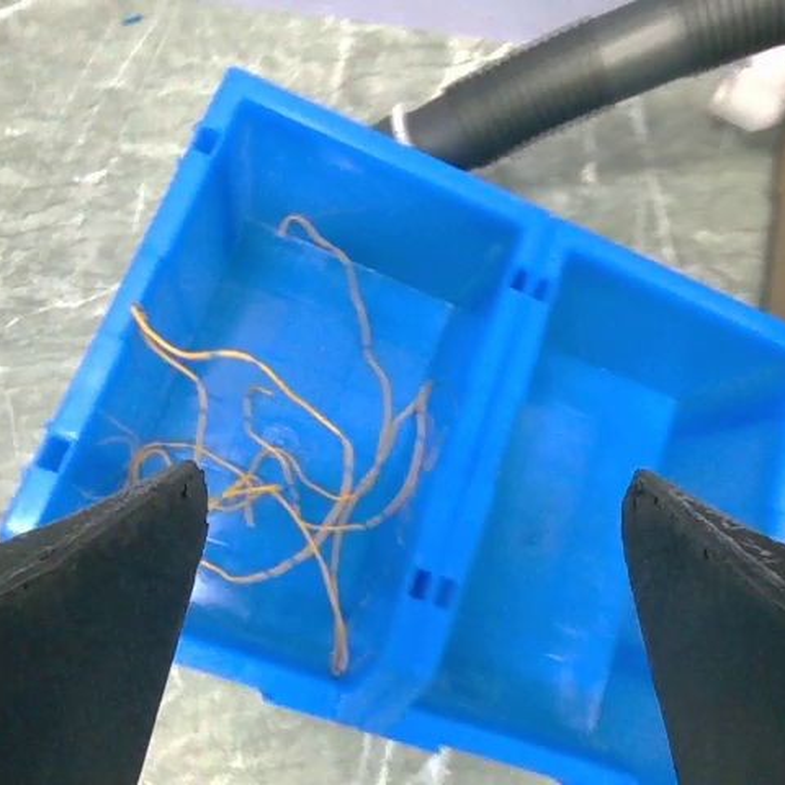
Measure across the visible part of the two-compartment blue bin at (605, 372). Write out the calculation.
True size ~ 24.2 cm
Opposite edges: (309, 712), (544, 213)
Size in the image = sqrt((544 - 309)**2 + (712 - 213)**2) = 552 px
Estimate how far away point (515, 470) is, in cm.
40.6
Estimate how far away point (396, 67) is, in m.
0.445
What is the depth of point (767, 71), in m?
0.468
